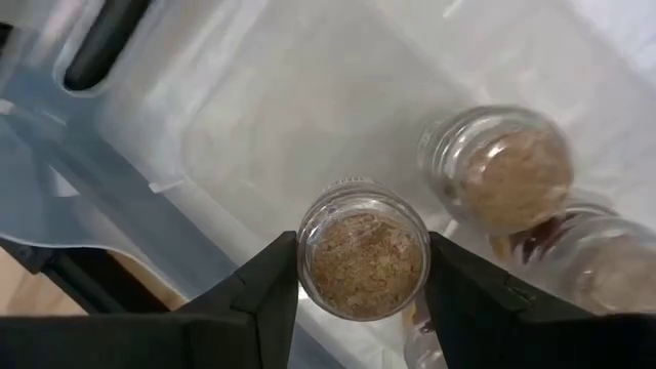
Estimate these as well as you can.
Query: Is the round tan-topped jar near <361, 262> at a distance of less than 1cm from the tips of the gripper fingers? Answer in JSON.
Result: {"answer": false}
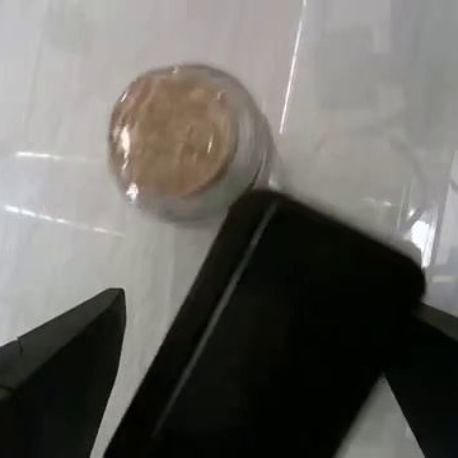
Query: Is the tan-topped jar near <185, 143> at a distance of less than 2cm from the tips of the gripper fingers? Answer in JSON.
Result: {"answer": false}
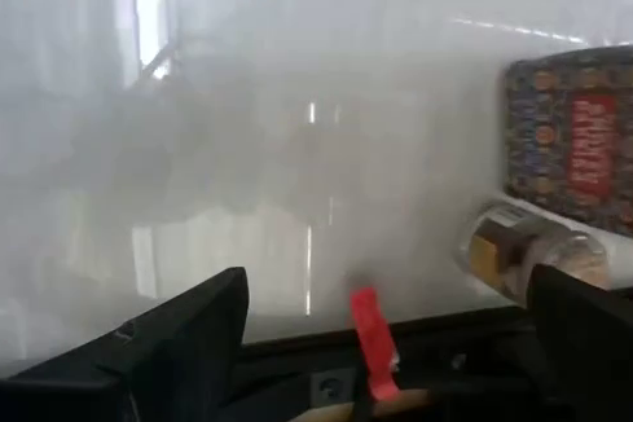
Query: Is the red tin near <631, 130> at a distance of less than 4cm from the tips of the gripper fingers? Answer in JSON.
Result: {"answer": false}
